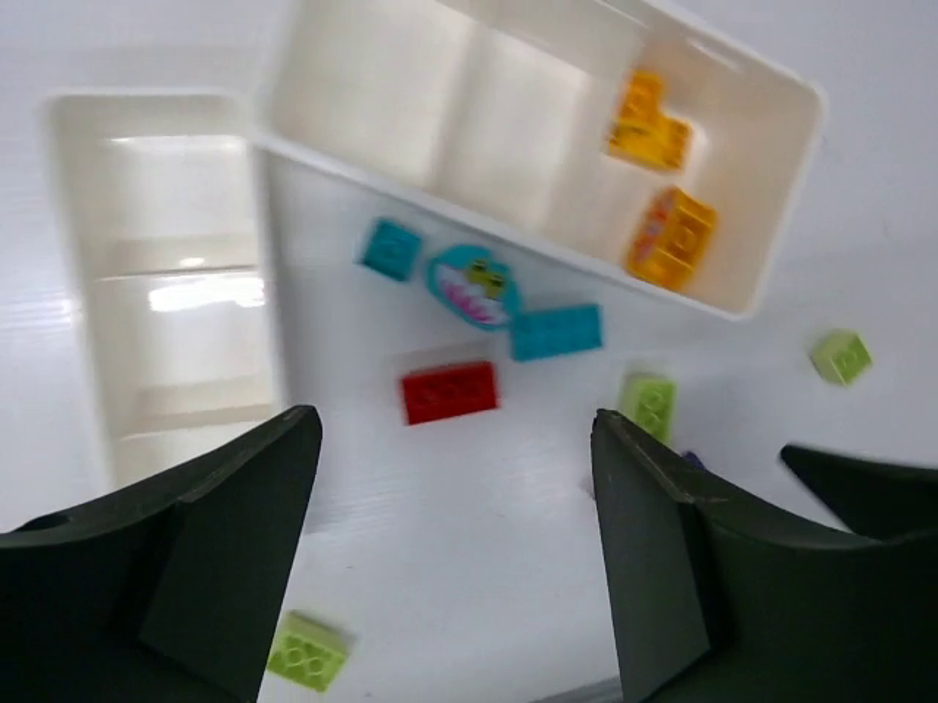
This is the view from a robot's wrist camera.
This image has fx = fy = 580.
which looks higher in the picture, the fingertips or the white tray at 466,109 the white tray at 466,109
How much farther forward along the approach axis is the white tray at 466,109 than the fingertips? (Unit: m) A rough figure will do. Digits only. 0.27
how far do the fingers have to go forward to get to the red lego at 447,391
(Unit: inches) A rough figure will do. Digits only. 5
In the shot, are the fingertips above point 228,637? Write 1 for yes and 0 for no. 1
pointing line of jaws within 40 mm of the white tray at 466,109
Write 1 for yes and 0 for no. 0
